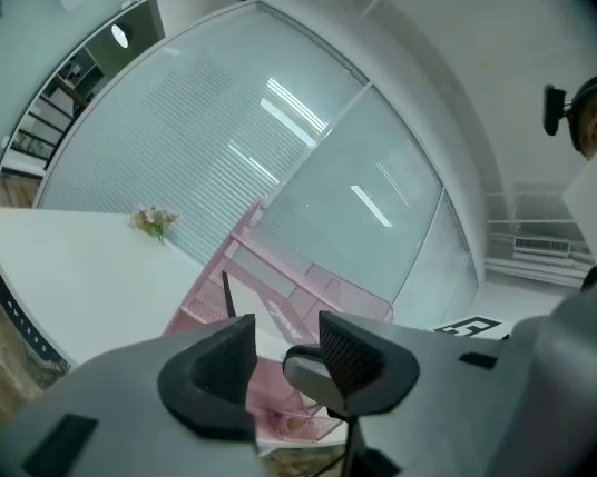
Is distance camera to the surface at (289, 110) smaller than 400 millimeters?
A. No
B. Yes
A.
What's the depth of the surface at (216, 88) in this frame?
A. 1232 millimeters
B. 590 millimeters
B.
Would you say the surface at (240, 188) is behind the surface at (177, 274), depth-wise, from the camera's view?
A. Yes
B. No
A.
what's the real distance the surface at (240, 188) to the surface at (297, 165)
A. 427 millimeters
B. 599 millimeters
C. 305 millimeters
C.
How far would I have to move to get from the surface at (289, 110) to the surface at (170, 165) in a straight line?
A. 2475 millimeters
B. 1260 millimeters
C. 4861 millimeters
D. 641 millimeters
D.
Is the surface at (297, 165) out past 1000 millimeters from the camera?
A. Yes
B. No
B.
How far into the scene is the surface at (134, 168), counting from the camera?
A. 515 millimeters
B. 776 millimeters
A.
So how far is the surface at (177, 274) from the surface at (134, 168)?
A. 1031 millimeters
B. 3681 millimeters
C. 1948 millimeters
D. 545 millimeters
D.
